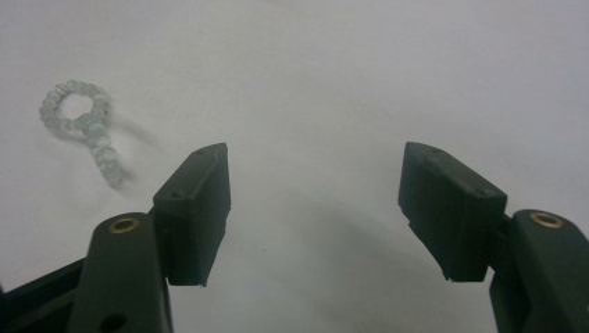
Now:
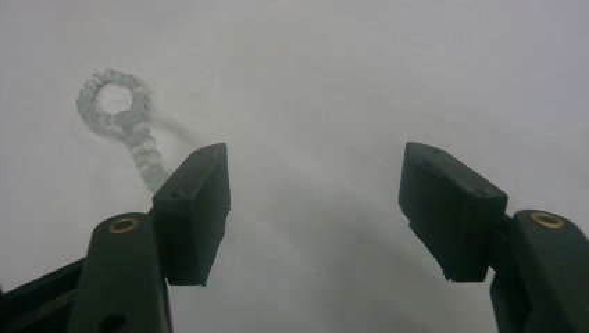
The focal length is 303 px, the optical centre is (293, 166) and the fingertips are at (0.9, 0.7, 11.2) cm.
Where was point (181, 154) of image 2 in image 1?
[138, 152]
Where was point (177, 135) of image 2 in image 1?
[135, 136]
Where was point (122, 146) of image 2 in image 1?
[84, 148]
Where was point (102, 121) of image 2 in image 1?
[63, 126]
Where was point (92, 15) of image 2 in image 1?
[55, 33]
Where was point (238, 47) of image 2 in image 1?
[193, 55]
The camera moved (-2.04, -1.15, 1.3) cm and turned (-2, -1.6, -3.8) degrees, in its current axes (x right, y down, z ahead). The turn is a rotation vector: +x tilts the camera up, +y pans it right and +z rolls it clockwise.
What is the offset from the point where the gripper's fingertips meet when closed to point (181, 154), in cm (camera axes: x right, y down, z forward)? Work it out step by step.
Match in image 1: (138, 152)
Lens distortion: small
Corrected for the turn = (138, 152) rotated by (2, 1.6, 3.8) degrees = (150, 132)
Parallax in x = 150 - 181 = -31 px
Pixels from centre = 150 - 293 = -143 px
Depth = (focal length * move right - pixels from centre * move ahead) / parallax = (303 * (-2.04) - (-143) * 1.3) / (-31) = (-618.12 - (-185.9)) / (-31) = -432.22 / (-31) = 13.9 cm
Right of the camera = (x - centre x) * depth / focal length = (181 - 293) * 13.9 / 303 = -5.1 cm
Down from the camera = (y - centre y) * depth / focal length = (154 - 166) * 13.9 / 303 = -0.6 cm
From the fingertips = (right, down, depth) - fingertips = (-5.1, -0.6, 13.9) - (0.9, 0.7, 11.2) = (-6.0, -1.3, 2.7) cm
Between the fingers? no
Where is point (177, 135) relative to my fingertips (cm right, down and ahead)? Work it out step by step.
Match in image 1: (135, 136)
Lens distortion: small
Corrected for the turn = (135, 136) rotated by (2, 1.6, 3.8) degrees = (148, 116)
Parallax in x = 148 - 177 = -29 px
Pixels from centre = 148 - 293 = -145 px
Depth = (focal length * move right - pixels from centre * move ahead) / parallax = (303 * (-2.04) - (-145) * 1.3) / (-29) = (-618.12 - (-188.5)) / (-29) = -429.62 / (-29) = 14.8 cm
Right of the camera = (x - centre x) * depth / focal length = (177 - 293) * 14.8 / 303 = -5.7 cm
Down from the camera = (y - centre y) * depth / focal length = (135 - 166) * 14.8 / 303 = -1.5 cm
From the fingertips = (right, down, depth) - fingertips = (-5.7, -1.5, 14.8) - (0.9, 0.7, 11.2) = (-6.6, -2.2, 3.6) cm
Between the fingers? no
